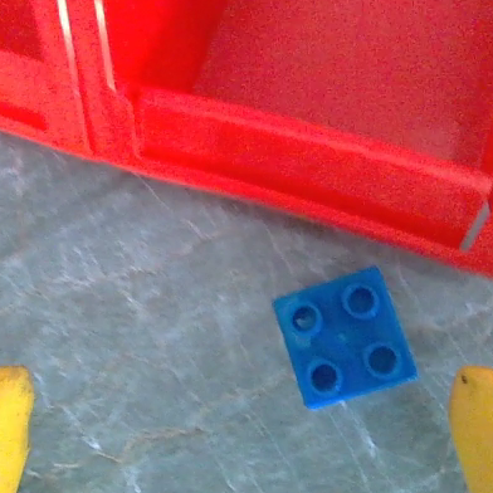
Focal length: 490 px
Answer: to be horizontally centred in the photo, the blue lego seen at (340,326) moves left.
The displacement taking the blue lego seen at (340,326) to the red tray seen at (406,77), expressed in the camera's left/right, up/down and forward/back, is 27 millimetres right, 76 millimetres up and 24 millimetres forward.
